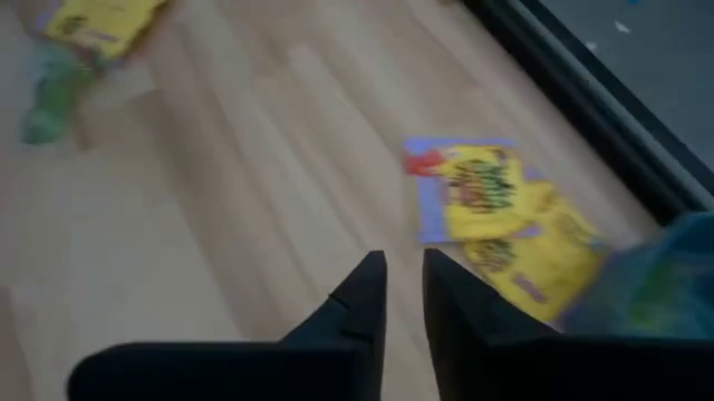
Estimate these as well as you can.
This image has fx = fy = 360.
[request] Pick the farther one: the point at (357,236) or the point at (185,25).
[reply] point at (185,25)
[request] What is the distance between the camera and the point at (679,120), in inches? Digits only.
[reply] 50.3
[request] Find the real distance, not the image one, between the point at (585,304) and the point at (205,62). Give it in inches. Digits only.
[reply] 12.2
[request] How much distance separates the camera from the point at (181,99), in inches? Digits only.
[reply] 10.5
[request] Is the point at (585,304) more than 20 in from where the picture was taken? True or false?
[reply] False
[request] how far apart the point at (49,82) and the point at (357,236)
Give it in inches. Digits only.
[reply] 9.5
